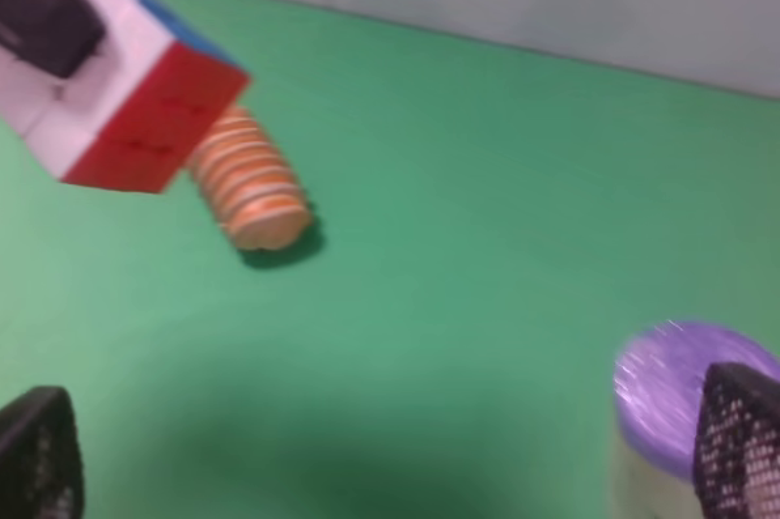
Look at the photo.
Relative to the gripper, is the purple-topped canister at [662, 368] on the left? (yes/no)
no
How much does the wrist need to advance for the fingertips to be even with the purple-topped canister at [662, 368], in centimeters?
16.1 centimeters more.
